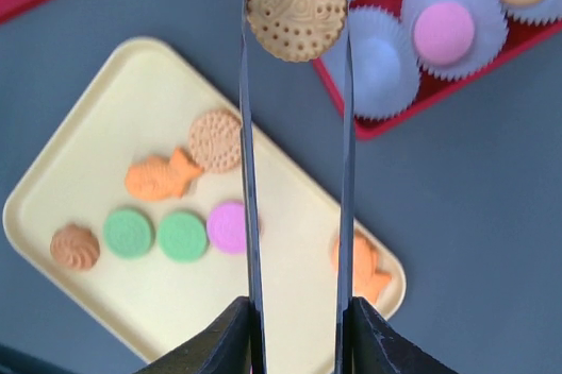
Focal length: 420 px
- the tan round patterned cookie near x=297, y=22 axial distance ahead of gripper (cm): 6.8
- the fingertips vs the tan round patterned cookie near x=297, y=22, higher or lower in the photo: lower
